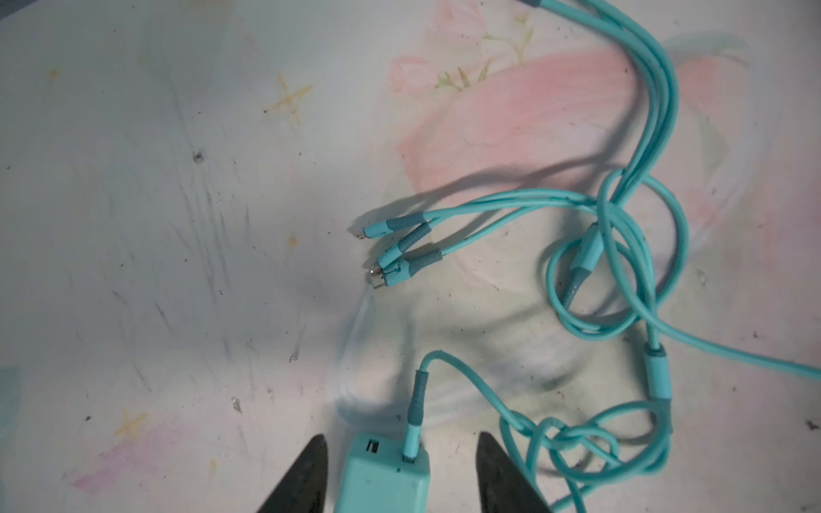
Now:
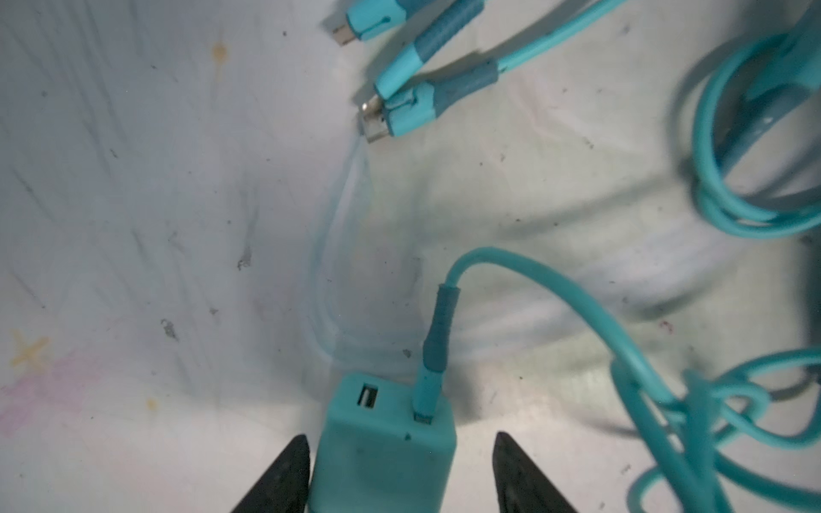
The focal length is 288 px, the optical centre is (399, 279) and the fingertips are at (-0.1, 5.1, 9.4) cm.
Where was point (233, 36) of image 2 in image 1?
[301, 233]
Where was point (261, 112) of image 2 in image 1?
[312, 271]
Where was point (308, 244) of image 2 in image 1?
[335, 346]
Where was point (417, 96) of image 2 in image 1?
[400, 267]
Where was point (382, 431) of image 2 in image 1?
[382, 467]
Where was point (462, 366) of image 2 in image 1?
[435, 425]
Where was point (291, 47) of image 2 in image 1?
[332, 239]
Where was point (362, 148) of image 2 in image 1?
[370, 290]
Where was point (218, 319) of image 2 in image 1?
[272, 396]
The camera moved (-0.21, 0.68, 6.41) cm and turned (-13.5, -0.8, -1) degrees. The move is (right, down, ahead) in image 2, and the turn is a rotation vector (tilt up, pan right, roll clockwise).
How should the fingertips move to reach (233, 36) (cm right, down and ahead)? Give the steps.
In image 1: (301, 233)
Lens distortion: small, but non-square pixels can throw off triangulation
Depth ≈ 8.7 cm
Right of the camera ≈ -5.0 cm
Down from the camera ≈ -6.9 cm
From the fingertips = (right, down, depth) - fingertips = (-5.0, -6.9, 8.7) - (-0.1, 5.1, 9.4) = (-4.9, -12.0, -0.7) cm
Between the fingers? no
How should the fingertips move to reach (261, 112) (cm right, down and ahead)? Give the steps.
In image 1: (312, 271)
Lens distortion: small, but non-square pixels can throw off triangulation
Depth ≈ 9.1 cm
Right of the camera ≈ -4.4 cm
Down from the camera ≈ -5.0 cm
From the fingertips = (right, down, depth) - fingertips = (-4.4, -5.0, 9.1) - (-0.1, 5.1, 9.4) = (-4.3, -10.1, -0.3) cm
Between the fingers? no
